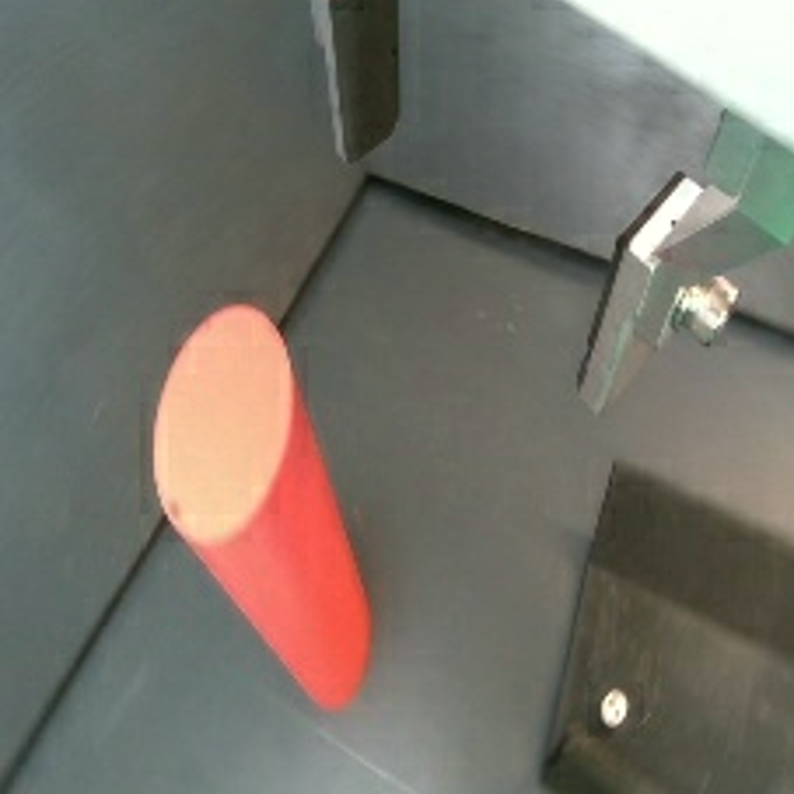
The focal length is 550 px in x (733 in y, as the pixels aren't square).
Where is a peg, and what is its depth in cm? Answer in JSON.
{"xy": [260, 512], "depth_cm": 13.1}
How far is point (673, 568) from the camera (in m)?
0.253
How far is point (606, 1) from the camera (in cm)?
7.5
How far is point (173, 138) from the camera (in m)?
0.307
